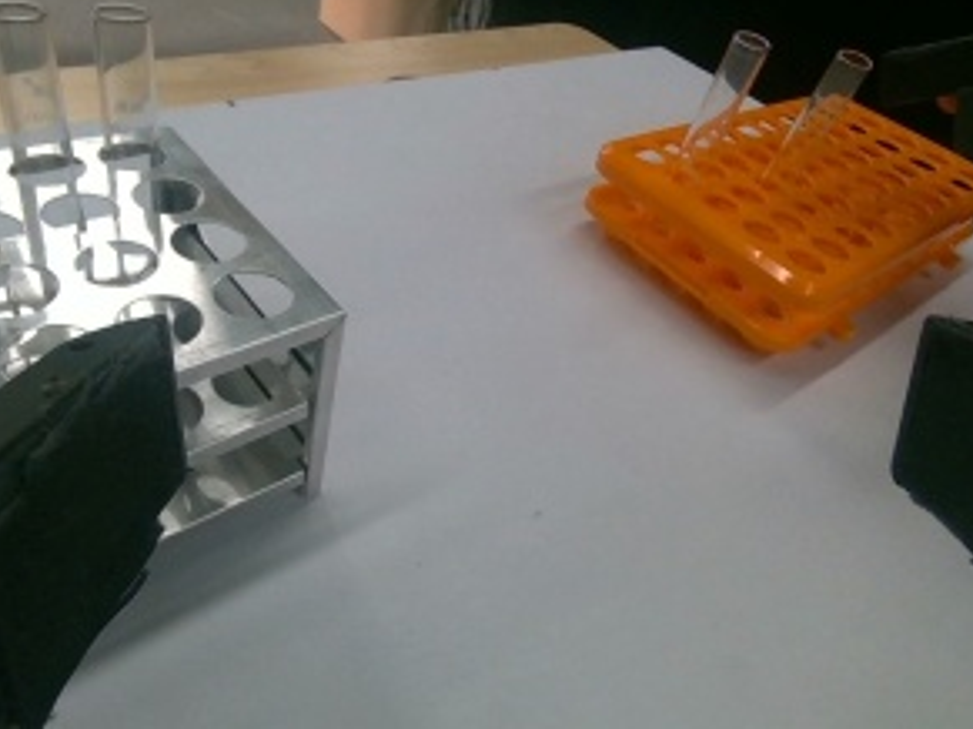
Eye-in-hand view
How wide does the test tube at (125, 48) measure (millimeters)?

I'd say 15 mm.

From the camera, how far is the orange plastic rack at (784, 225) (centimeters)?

That's 33.2 cm.

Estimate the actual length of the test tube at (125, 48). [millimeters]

It's about 42 mm long.

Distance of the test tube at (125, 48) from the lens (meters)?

That's 0.193 m.

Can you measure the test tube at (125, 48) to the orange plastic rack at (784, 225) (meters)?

0.277 m

